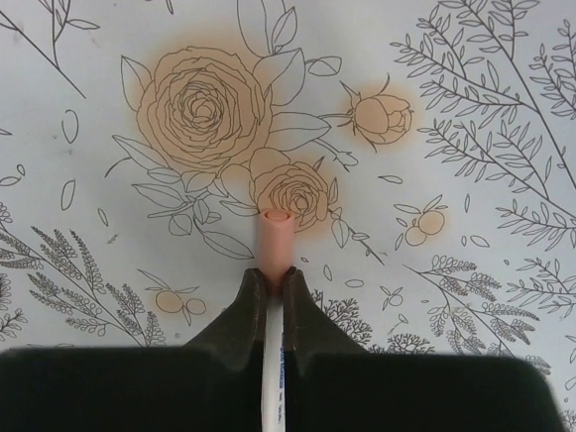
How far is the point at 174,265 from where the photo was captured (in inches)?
5.84

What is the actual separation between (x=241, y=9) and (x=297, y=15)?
0.64 inches

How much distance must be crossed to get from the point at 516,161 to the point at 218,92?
10.3 centimetres

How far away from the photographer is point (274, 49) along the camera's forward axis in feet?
0.383

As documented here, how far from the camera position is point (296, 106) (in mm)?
124

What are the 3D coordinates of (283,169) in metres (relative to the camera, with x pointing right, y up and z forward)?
(-0.002, 0.016, 0.133)

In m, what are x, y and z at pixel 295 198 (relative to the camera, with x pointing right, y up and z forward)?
(0.003, 0.006, 0.138)

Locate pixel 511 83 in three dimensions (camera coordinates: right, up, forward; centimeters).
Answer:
(7.0, 4.2, 12.4)

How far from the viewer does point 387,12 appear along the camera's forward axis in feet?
0.373

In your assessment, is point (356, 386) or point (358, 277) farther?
point (358, 277)

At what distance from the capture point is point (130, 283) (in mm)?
151

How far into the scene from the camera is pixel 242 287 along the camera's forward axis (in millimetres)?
120

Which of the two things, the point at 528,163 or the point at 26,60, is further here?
the point at 528,163

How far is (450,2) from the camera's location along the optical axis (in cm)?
11.3

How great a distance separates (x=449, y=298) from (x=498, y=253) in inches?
1.04

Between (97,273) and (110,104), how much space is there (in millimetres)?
66

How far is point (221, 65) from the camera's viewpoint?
0.387ft

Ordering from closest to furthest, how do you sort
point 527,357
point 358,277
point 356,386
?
point 356,386
point 358,277
point 527,357

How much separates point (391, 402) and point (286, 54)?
0.108 meters

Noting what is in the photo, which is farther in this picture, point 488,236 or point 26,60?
point 488,236

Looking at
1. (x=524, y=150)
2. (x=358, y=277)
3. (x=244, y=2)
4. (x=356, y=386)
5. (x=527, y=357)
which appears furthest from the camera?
(x=527, y=357)

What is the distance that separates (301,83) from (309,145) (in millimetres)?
20

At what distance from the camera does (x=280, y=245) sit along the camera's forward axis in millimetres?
139
